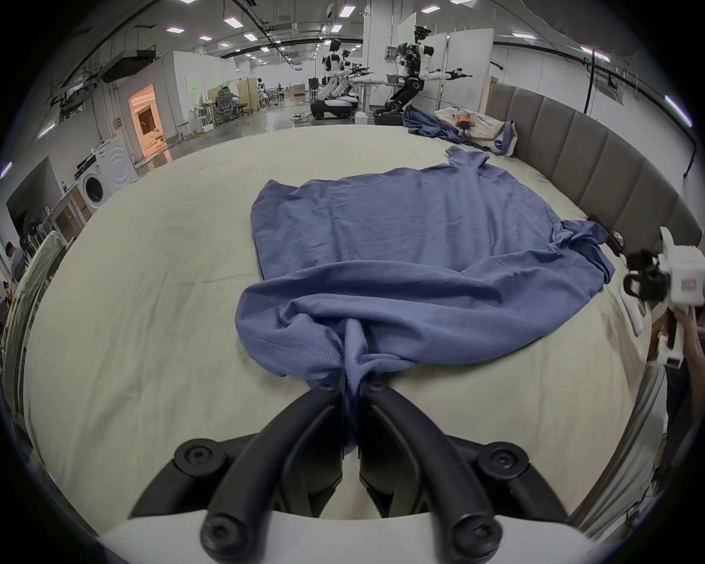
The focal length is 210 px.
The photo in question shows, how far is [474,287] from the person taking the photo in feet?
0.55

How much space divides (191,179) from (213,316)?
463 mm

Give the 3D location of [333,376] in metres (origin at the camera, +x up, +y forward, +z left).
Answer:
(-0.050, 0.104, 0.010)

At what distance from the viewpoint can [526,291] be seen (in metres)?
0.18

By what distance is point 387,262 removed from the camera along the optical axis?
0.17 meters

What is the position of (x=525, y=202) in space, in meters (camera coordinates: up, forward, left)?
(0.178, 0.346, -0.388)

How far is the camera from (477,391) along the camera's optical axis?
0.13 meters

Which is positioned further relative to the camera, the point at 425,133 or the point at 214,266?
the point at 425,133

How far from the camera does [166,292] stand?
0.18 m

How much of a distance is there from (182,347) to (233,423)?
8.6 centimetres

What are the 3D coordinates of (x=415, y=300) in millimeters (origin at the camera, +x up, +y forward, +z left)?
(-15, 167, -52)

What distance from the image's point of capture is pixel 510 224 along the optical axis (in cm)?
28.1

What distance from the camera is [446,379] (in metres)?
0.14

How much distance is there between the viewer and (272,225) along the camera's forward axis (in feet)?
0.79

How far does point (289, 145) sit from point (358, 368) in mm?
608

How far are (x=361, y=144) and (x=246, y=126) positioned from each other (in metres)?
4.61

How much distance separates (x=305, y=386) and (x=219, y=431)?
0.256 feet

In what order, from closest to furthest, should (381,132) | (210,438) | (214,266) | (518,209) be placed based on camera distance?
(210,438) < (214,266) < (518,209) < (381,132)

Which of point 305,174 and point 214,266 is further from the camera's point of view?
point 305,174

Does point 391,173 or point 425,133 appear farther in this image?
point 425,133

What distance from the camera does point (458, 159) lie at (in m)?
0.45

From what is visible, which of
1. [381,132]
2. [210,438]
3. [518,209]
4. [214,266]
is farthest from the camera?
[381,132]

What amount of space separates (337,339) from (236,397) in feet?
0.30
